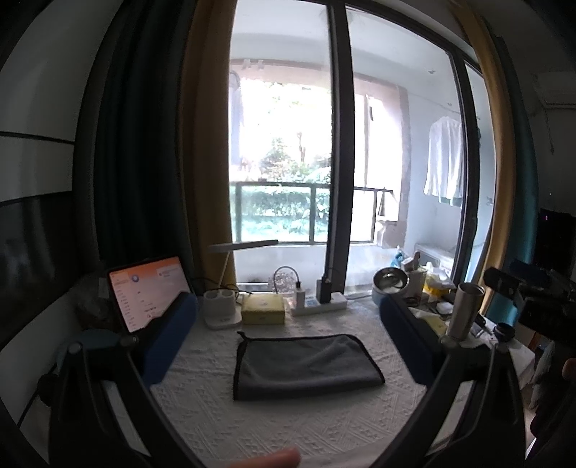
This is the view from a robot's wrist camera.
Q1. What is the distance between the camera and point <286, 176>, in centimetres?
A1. 78.4 cm

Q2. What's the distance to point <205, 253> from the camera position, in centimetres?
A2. 63.7 cm

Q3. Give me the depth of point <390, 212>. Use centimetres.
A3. 211.6 cm

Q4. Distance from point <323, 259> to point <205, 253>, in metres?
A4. 0.475 m

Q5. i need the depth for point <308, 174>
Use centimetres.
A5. 79.5 cm

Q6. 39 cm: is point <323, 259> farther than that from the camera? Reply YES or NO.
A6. YES

